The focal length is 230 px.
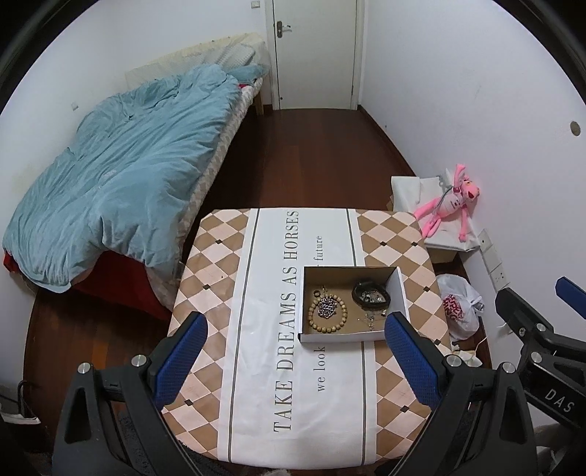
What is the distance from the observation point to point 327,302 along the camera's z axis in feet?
1.351

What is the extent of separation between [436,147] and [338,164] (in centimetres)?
68.0

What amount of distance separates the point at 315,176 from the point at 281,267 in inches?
41.27

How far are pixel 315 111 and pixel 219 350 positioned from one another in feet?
8.026

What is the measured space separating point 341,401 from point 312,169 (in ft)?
4.478

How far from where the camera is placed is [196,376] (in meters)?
0.333

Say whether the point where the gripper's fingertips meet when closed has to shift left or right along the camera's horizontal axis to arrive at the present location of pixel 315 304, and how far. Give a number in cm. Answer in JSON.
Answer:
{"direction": "right", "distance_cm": 3.8}

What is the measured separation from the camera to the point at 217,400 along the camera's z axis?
0.309 m

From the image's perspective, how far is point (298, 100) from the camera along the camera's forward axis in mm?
2043

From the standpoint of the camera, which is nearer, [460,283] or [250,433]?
[250,433]

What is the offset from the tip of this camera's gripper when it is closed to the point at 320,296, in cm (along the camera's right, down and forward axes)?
(5.0, 5.7, 29.5)

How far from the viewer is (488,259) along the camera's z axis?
0.673m

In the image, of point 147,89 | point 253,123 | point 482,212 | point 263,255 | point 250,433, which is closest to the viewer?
point 250,433

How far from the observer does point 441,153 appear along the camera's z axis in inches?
36.36

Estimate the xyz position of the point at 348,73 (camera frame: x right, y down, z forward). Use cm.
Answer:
(55.0, -182.1, 175.1)

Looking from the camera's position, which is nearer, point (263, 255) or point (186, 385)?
point (186, 385)

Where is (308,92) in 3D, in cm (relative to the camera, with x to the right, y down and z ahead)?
(14.5, -165.7, 196.5)

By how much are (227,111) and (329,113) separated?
1600 millimetres

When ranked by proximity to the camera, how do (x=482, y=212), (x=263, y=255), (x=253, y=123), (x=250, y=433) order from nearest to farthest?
(x=250, y=433), (x=263, y=255), (x=482, y=212), (x=253, y=123)

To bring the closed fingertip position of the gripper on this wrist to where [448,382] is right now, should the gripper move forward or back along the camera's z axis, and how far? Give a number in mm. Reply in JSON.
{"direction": "back", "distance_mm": 74}

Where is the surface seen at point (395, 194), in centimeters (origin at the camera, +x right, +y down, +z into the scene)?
(49.1, -26.9, 100.5)

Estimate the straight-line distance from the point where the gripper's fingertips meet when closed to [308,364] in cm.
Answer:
27.7

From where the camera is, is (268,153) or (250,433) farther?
(268,153)

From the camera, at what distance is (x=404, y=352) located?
8.7 centimetres

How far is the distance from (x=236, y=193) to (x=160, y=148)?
718mm

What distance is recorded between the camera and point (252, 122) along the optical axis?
1.948m

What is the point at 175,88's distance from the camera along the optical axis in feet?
4.135
